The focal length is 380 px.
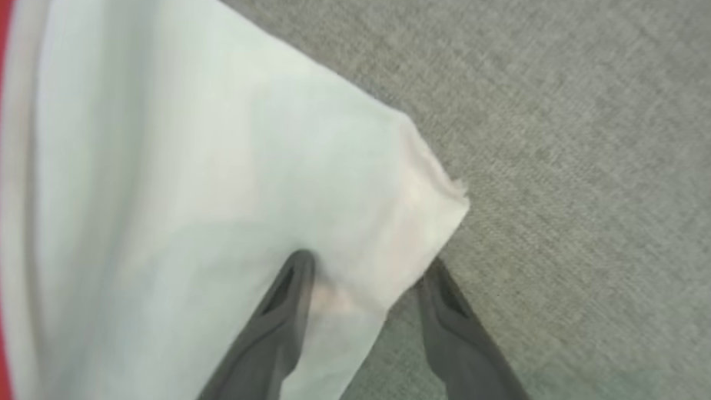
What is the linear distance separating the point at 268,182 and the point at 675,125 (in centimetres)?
10.1

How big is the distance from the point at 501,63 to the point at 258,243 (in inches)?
2.87

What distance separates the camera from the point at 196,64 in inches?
3.57

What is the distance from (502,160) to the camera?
3.59 inches

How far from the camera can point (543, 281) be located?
94mm

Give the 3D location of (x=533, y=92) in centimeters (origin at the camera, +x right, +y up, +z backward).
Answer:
(4.2, 2.5, -9.1)

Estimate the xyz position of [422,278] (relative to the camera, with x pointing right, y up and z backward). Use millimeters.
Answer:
(16, -19, -91)

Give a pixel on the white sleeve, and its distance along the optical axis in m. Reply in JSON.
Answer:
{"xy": [204, 181], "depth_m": 0.093}

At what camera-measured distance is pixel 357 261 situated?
0.09 m

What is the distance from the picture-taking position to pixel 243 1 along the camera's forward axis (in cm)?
8.7

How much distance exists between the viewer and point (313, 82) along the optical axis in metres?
0.09

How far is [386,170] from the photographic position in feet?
0.30

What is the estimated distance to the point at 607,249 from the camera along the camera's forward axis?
9.4cm

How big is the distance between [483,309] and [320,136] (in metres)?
0.06
